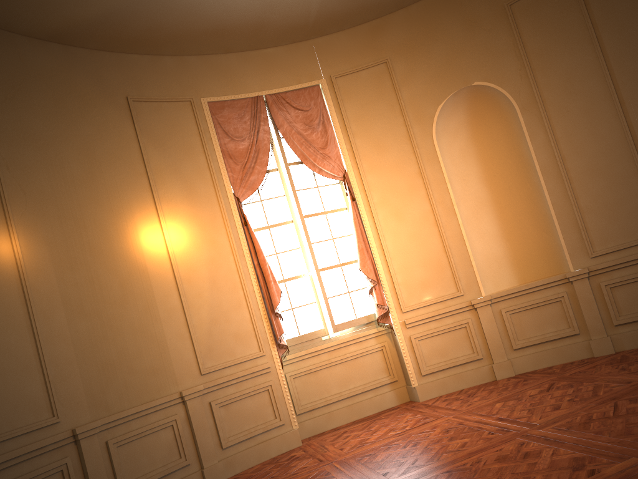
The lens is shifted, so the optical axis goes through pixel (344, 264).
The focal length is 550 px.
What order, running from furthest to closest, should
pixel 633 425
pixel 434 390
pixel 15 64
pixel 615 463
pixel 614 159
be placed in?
pixel 434 390
pixel 614 159
pixel 15 64
pixel 633 425
pixel 615 463

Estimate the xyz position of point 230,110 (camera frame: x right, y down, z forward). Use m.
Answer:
(-1.23, -1.67, 5.97)

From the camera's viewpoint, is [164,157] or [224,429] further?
[164,157]

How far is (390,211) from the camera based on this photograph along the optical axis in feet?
20.3

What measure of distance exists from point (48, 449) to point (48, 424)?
0.59ft

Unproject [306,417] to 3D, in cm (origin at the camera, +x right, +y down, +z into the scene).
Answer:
(-40, 163, 590)

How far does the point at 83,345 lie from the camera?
14.6ft

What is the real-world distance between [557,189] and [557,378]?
1.94 metres

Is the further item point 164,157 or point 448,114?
point 448,114

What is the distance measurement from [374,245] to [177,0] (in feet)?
10.1

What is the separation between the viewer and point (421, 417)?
17.1 ft

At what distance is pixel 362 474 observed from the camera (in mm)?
3939

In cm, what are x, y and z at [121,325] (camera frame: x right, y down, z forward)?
(-193, 52, 479)

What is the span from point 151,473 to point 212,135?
3353mm

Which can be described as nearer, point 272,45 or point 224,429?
point 224,429

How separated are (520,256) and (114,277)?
4.30 metres

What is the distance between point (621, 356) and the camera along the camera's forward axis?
526 centimetres

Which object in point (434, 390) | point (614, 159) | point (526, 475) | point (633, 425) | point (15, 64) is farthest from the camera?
point (434, 390)

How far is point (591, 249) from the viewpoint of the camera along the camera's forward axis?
18.3 feet

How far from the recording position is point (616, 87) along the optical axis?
5.30 metres

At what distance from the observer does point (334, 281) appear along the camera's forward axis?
614 centimetres

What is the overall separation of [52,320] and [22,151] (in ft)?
4.67

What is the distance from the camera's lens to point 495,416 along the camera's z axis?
14.6ft
